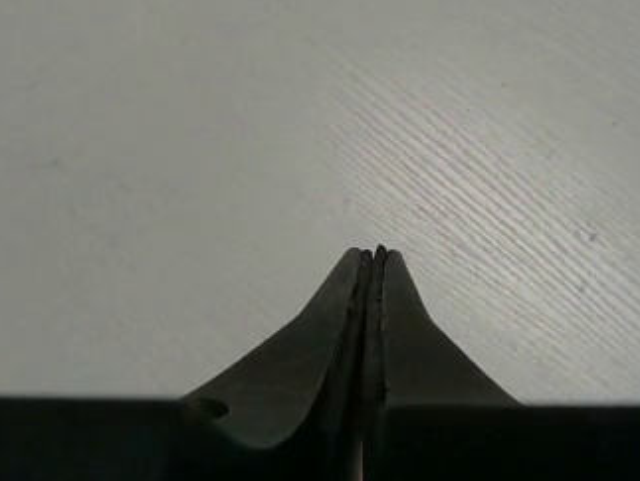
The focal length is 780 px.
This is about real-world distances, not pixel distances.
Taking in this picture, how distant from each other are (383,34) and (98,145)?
14.4 centimetres

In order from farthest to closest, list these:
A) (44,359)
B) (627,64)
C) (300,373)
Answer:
(44,359), (627,64), (300,373)

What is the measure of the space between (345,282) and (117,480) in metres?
0.101

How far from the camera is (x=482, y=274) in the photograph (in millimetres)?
330

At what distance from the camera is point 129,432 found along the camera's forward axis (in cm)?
3.5

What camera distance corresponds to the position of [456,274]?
1.091 feet

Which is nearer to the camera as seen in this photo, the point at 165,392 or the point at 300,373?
the point at 300,373

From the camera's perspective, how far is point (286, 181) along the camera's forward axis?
0.356 m

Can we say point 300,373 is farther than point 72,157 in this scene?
No

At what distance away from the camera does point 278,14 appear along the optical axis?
37.2 cm

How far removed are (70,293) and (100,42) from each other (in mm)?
123

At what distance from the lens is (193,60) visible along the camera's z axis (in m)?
0.376

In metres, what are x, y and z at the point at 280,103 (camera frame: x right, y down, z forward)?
(-0.018, -0.064, 0.363)

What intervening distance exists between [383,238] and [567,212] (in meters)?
0.081

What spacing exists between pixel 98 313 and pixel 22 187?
2.89 inches

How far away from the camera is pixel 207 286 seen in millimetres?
353

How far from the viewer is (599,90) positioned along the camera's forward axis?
0.335 m

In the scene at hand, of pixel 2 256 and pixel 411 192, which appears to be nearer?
pixel 411 192

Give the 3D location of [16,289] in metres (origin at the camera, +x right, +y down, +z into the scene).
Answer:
(-0.136, 0.022, 0.370)

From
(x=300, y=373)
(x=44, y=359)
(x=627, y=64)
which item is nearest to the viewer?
(x=300, y=373)

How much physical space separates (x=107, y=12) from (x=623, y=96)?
25.2 cm

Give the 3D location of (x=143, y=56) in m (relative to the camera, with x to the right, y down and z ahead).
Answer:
(-0.085, -0.090, 0.381)

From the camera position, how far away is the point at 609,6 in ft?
1.120
